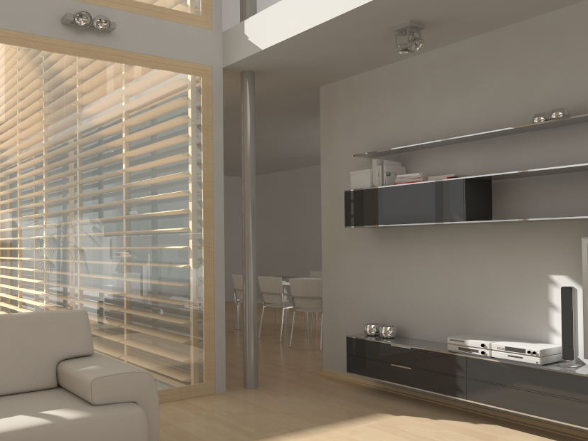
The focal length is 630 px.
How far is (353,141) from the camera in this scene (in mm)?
5624

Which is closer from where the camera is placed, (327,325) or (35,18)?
(35,18)

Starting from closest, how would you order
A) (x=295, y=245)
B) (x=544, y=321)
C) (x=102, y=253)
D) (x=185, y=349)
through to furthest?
(x=544, y=321), (x=102, y=253), (x=185, y=349), (x=295, y=245)

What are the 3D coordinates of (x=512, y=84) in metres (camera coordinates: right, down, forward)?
(1.49, -0.93, 4.39)

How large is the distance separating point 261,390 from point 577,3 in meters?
3.64

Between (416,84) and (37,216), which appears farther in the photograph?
(416,84)

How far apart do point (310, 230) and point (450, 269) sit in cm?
739

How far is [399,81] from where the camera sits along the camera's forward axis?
17.1ft

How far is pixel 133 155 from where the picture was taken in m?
4.77

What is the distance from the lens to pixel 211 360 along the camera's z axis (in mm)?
5110

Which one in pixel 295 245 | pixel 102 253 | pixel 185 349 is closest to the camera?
pixel 102 253

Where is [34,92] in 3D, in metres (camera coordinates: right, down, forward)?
(-1.80, -0.89, 4.34)

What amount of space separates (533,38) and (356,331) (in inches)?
107

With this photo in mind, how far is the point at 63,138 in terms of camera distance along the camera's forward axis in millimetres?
4442

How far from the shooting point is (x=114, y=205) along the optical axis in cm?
466

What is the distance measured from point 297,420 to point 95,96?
275 cm

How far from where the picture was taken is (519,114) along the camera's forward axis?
4341 mm

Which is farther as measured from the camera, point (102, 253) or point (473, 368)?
point (102, 253)

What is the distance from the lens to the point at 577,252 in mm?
4004

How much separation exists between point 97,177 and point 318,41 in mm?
1904

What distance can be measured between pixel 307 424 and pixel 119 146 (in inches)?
96.0

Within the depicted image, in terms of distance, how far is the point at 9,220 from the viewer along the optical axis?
4.20 metres

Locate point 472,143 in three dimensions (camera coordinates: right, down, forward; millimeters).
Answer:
(1286, -557, 4637)
